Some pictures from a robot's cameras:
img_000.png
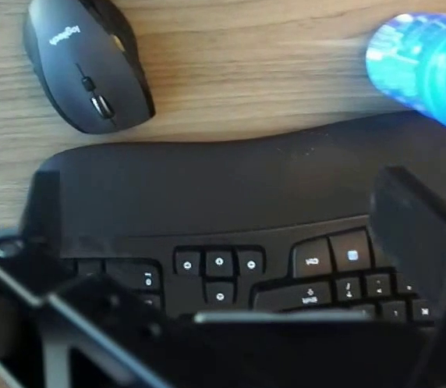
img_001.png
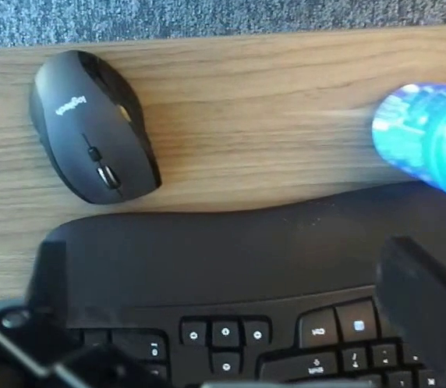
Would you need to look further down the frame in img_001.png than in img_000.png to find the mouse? yes
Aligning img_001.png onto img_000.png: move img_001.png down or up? up
